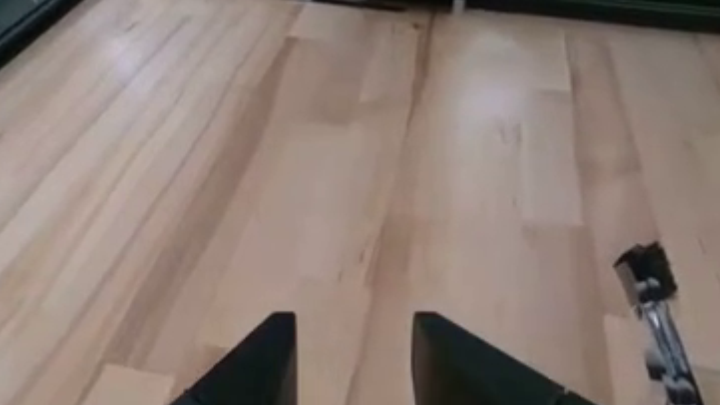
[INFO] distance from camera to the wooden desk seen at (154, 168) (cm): 48
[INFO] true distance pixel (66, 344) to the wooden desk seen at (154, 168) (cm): 17
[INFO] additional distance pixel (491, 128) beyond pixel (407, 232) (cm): 11
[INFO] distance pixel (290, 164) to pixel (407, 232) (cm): 11
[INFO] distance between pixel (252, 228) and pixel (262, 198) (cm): 3
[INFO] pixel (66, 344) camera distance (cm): 35
